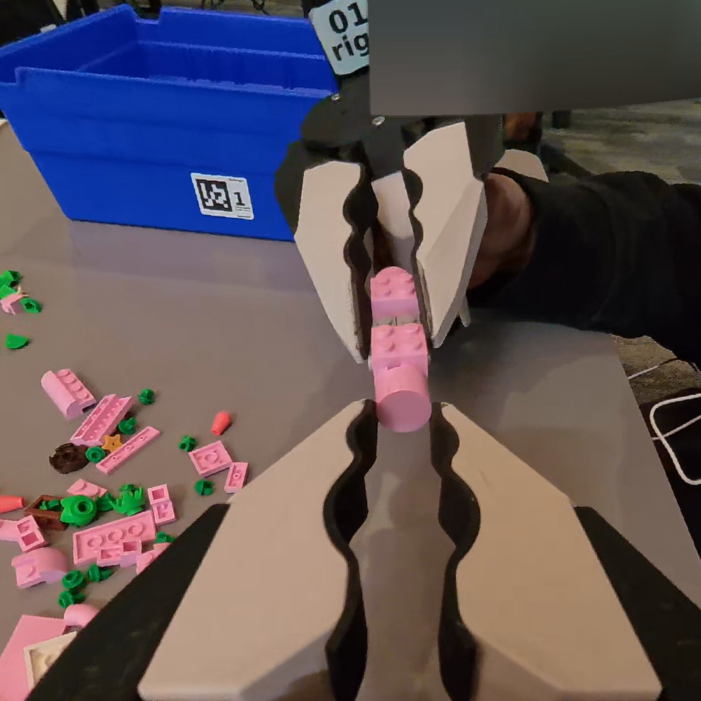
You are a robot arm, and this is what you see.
The depth of the point at (189, 202) is 17 inches.
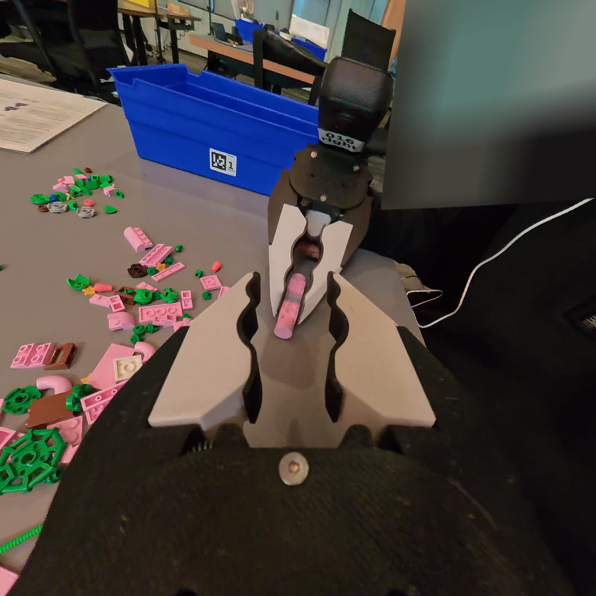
The depth of the point at (280, 24) is 190 inches.
